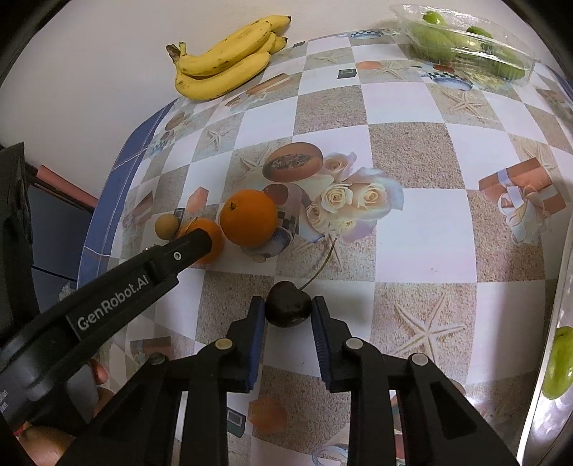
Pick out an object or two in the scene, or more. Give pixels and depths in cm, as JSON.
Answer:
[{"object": "stemmed orange", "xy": [211, 233], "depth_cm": 15.8}, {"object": "dark cherry", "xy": [287, 303], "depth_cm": 11.8}]

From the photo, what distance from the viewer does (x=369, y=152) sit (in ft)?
0.469

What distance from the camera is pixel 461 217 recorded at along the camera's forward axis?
0.104 metres

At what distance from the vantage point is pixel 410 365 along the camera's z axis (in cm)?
6.3

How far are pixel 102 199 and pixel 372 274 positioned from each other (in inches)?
24.15

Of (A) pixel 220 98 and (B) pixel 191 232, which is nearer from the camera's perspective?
(B) pixel 191 232

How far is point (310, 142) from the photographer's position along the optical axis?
16.8 cm

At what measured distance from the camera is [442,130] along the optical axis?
0.393 ft

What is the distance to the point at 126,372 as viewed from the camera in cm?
19.4

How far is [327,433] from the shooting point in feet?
0.326

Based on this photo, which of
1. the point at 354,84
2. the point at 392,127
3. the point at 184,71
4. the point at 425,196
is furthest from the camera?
the point at 184,71

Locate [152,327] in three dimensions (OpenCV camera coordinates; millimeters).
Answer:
(-139, 84, 189)

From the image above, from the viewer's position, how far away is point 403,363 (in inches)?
2.68

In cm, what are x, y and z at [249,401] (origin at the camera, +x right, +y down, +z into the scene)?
(-2.6, 11.0, 12.7)

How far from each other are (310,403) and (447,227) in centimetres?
13.8

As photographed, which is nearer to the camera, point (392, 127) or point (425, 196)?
point (425, 196)

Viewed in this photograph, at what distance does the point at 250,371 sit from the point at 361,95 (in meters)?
0.222

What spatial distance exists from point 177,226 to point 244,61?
0.252 meters
